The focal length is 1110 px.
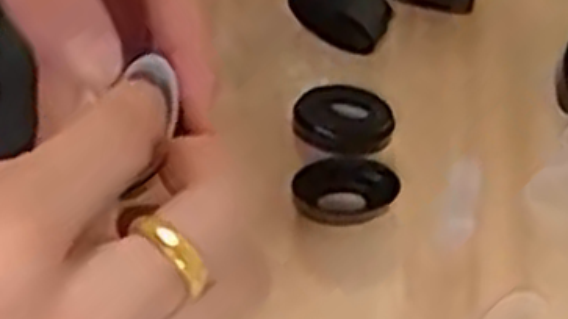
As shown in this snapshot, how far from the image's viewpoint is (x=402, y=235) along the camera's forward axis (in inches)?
14.66

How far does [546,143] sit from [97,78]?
0.570 ft

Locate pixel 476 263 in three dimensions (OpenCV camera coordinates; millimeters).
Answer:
(64, 35, 365)

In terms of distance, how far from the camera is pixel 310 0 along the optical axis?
0.385 m

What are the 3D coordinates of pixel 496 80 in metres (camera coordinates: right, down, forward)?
(0.076, -0.028, 0.395)

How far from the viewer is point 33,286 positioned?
21.2 centimetres

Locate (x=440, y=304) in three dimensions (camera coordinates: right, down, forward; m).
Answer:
(0.052, 0.048, 0.363)

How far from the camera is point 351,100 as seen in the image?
37.7cm

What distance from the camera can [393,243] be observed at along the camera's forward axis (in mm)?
372

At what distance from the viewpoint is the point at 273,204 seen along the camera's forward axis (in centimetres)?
37.6

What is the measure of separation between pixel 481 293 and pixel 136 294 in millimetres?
169

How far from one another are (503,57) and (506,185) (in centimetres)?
5.5

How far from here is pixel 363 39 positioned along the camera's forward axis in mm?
387

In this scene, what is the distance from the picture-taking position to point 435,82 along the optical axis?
39.4cm

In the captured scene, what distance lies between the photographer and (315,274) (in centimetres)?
36.6
